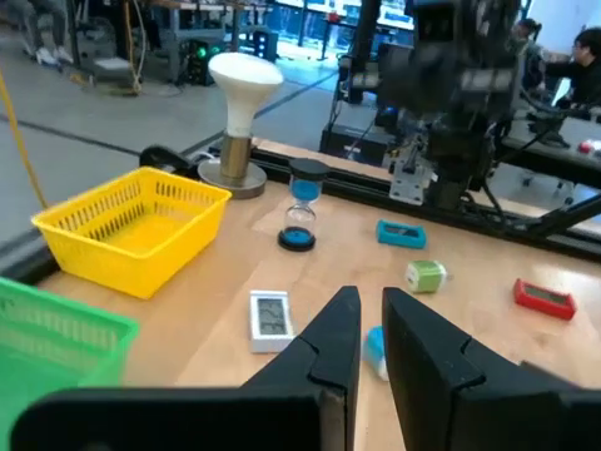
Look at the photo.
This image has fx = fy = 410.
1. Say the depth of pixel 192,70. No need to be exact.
407cm.
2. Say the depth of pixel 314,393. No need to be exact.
4cm.
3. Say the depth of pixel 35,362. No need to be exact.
29cm.
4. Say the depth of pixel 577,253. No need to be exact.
55cm.
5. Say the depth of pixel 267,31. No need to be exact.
462cm.
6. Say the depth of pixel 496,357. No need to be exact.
6cm.
